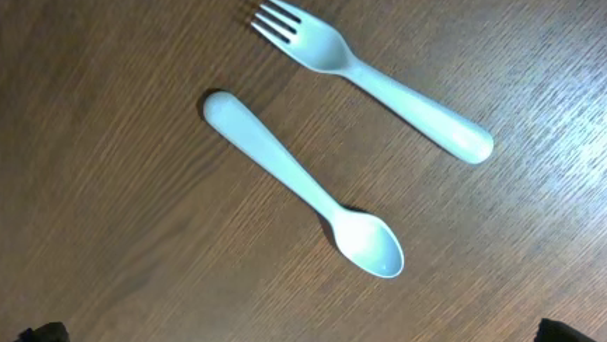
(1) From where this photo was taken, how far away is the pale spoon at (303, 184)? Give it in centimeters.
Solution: 27.9 cm or so.
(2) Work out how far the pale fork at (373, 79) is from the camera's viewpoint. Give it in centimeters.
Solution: It's about 26.0 cm away.
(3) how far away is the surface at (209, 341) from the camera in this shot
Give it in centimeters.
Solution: That's 32.1 cm.
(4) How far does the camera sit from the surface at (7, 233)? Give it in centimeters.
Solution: Somewhere near 28.8 cm.
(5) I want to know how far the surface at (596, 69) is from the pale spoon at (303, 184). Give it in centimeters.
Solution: About 18.5 cm.
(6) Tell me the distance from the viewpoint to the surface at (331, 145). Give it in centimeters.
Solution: Close to 27.8 cm.
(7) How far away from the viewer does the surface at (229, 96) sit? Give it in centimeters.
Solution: It's about 26.1 cm away.
